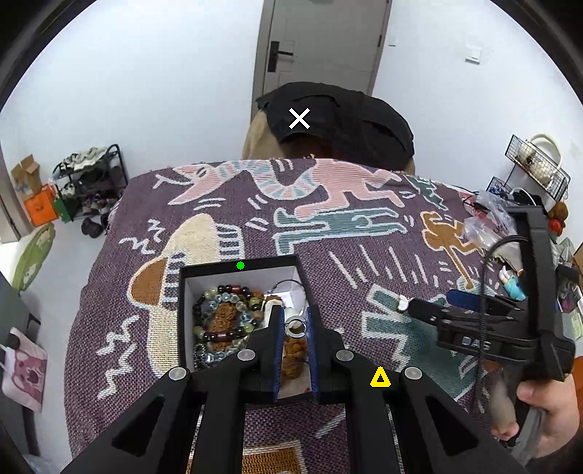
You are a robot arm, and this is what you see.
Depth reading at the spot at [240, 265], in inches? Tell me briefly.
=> 7.5 inches.
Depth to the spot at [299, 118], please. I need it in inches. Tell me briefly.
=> 19.3 inches.
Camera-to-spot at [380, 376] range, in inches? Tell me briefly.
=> It's about 2.5 inches away.
